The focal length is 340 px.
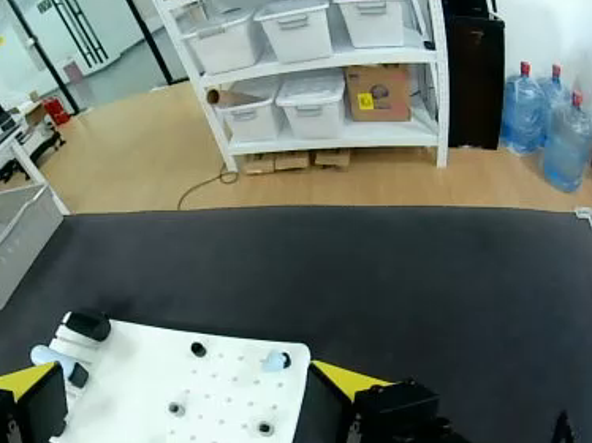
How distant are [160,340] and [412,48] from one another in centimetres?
144.5

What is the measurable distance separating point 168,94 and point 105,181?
1454 millimetres

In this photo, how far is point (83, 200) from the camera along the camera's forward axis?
199.9cm

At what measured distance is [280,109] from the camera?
165.4 cm

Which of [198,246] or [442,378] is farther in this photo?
[198,246]

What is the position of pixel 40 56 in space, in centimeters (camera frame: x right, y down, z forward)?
(-291.6, -220.0, 287.2)

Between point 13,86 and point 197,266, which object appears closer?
point 197,266

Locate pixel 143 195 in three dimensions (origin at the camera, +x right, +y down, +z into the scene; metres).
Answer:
(-0.912, -0.170, 1.873)

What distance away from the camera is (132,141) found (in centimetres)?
247.3

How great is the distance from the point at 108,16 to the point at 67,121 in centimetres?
160.9

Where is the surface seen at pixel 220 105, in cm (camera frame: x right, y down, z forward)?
(-33.5, -56.7, 152.7)

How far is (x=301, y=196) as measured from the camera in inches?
63.22

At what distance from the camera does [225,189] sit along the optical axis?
5.754ft

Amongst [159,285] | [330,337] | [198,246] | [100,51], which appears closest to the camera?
[330,337]

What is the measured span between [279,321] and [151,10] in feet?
11.842

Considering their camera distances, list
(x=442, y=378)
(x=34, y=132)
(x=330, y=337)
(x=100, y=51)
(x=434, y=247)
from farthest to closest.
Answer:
(x=100, y=51), (x=34, y=132), (x=434, y=247), (x=330, y=337), (x=442, y=378)

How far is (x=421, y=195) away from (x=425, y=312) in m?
1.300

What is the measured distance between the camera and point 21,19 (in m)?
2.468

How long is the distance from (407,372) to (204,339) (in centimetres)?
18.6

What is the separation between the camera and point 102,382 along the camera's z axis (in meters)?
0.261

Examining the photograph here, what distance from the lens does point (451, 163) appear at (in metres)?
1.588

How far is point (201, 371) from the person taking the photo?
10.47 inches

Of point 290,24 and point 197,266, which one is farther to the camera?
point 290,24
